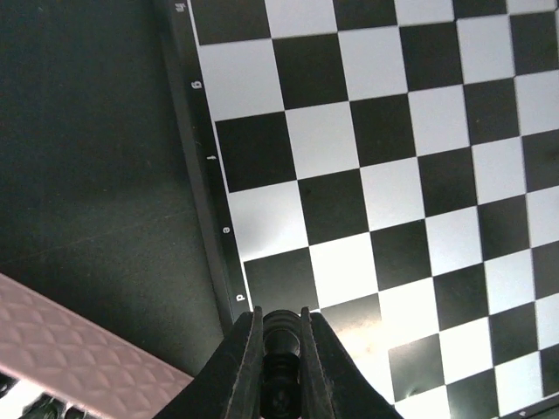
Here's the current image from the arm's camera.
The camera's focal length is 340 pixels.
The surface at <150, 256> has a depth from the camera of 16.1 centimetres.
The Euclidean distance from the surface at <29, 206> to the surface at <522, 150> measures 24.6 centimetres.
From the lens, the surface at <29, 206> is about 14.8 centimetres away.
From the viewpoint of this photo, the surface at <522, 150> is 18.4 centimetres away.
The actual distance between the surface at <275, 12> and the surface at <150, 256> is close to 12.4 centimetres.
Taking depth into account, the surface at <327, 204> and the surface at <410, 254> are 5.2 centimetres apart.
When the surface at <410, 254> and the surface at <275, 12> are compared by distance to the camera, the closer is the surface at <275, 12>.
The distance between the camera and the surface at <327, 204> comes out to 16.2 centimetres.
